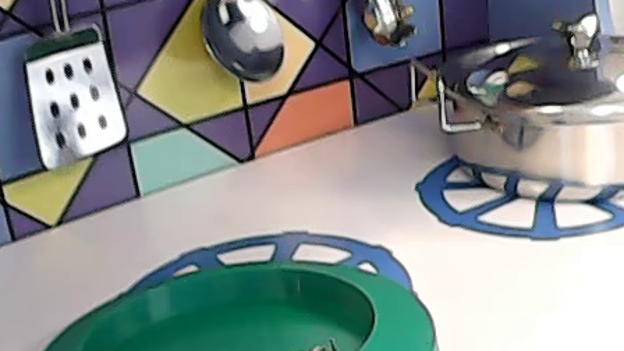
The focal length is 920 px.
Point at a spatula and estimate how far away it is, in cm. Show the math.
Position in the image: (73, 88)
Edges: (25, 68), (105, 51)
Size in the image = √((105 − 25)² + (68 − 51)²) = 82 px
Real size ≈ 3.3 cm
Depth = focal length × real size ÷ size in the image = 920 × 3.3 ÷ 82 = 37.0 cm
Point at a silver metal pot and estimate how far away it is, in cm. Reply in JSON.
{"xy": [568, 103], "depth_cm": 33.3}
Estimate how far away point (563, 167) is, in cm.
33.9
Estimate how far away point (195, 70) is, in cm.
40.6
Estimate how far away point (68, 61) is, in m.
0.358
